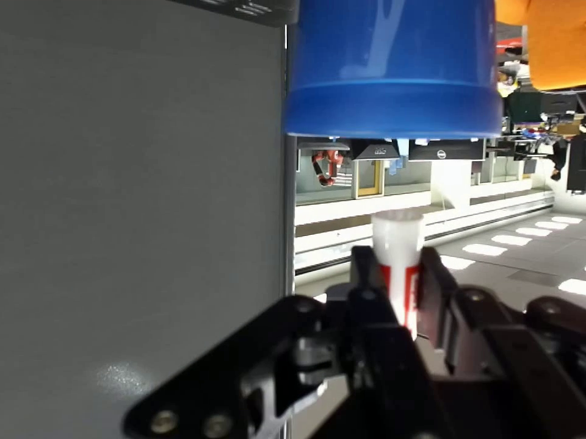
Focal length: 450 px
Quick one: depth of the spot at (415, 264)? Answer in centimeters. 15.6
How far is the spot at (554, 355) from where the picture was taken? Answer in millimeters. 112
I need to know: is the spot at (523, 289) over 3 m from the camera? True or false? true
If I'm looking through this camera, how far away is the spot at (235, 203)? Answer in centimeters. 65.1
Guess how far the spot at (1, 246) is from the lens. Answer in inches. 17.8
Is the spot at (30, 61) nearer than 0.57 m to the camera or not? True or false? true
